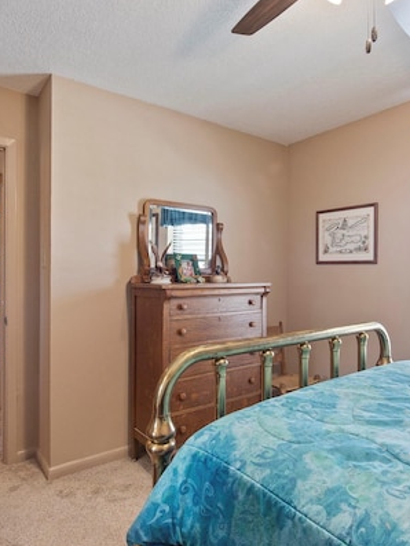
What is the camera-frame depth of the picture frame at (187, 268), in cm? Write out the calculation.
Opposite edges: (187, 254), (187, 283)
Physical span across the line of sight ≈ 22.6 cm
Apparent span = 283 - 254 = 29 px
Focal length ≈ 370 px
Distance from the camera = focal length · physical span / apparent span = 370 · 22.6 / 29 = 288.3 cm
